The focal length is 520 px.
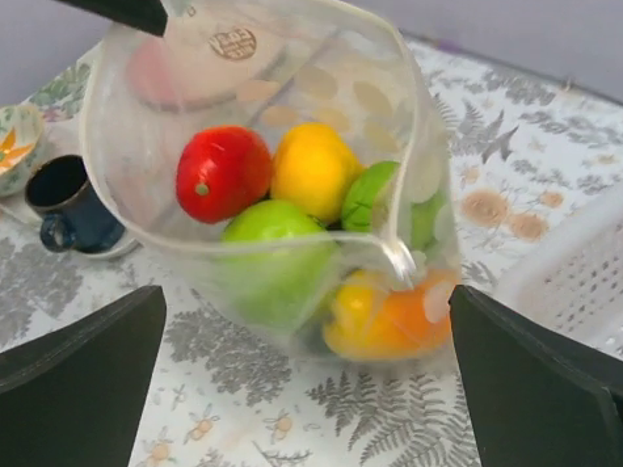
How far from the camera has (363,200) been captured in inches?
12.91

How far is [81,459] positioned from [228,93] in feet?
0.880

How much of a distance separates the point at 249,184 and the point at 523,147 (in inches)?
12.00

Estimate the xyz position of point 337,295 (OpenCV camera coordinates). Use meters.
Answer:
(0.016, 0.037, 0.306)

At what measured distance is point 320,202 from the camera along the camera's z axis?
0.343 m

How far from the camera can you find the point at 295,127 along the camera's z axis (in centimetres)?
35.5

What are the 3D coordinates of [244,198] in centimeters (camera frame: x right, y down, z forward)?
(-4.1, -2.1, 31.4)

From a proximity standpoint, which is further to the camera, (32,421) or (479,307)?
(479,307)

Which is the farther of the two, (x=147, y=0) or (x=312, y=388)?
(x=312, y=388)

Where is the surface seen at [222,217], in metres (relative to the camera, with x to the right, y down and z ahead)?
(-0.054, -0.010, 0.310)

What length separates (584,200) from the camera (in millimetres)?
446

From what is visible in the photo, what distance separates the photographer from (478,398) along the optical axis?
4.91 inches

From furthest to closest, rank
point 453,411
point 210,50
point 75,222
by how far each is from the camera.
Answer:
point 75,222 > point 453,411 > point 210,50

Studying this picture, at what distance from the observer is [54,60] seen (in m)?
0.740

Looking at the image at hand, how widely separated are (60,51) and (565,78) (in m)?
0.674

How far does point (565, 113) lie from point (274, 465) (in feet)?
1.394

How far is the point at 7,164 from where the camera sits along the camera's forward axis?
23.32 inches

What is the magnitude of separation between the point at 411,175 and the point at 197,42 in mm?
155

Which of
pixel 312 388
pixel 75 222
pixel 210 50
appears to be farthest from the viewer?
pixel 75 222

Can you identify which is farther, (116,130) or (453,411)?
(453,411)

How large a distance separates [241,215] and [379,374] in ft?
0.542

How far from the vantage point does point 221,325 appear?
43.4 cm

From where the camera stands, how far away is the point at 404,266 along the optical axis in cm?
21.3
